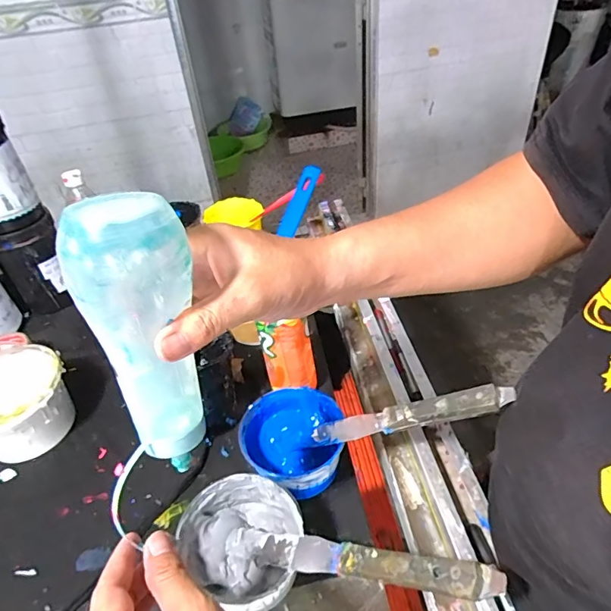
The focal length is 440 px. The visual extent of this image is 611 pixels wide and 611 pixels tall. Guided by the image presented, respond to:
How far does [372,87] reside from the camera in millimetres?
1989

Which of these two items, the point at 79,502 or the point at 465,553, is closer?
the point at 465,553

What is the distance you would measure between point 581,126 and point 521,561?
12.00 inches

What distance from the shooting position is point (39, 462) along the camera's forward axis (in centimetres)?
56.2

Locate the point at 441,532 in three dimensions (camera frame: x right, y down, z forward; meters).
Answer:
(0.139, 0.231, 0.452)

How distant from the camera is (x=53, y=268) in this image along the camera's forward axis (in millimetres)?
757

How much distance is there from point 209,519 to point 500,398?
304mm

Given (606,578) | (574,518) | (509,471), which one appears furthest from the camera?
(509,471)

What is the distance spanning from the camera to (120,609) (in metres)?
0.243

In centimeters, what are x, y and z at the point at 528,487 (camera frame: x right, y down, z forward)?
(14.7, 12.0, 29.3)

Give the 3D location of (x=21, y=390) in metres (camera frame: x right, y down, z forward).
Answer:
(-0.344, 0.103, 0.538)

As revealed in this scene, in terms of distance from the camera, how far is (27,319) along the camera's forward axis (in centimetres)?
77.9

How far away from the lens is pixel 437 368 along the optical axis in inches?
66.19

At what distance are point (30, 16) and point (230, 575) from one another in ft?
6.162

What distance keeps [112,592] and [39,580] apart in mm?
289

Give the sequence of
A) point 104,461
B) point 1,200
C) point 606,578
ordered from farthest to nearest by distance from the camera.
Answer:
point 1,200 > point 104,461 > point 606,578

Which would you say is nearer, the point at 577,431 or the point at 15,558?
the point at 577,431

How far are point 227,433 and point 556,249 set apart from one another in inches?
16.80

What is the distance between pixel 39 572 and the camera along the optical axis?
1.522 ft

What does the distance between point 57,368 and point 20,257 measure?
264 mm

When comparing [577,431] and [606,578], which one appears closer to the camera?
[606,578]

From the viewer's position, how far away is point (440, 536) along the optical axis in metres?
0.450

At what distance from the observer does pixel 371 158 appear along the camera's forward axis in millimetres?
2221
